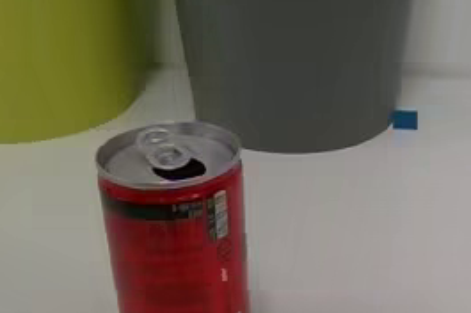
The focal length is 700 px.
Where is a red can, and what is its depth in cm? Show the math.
Pixel: (175, 262)
Edges: (110, 265), (245, 258)
Span in the image = √((245 - 110)² + (265 - 258)²) = 135 px
Physical span ≈ 5.0 cm
Distance = focal length × physical span / span in the image = 700 × 5.0 / 135 = 25.9 cm
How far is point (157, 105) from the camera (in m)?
0.57
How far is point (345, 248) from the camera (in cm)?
38.7
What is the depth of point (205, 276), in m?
0.26
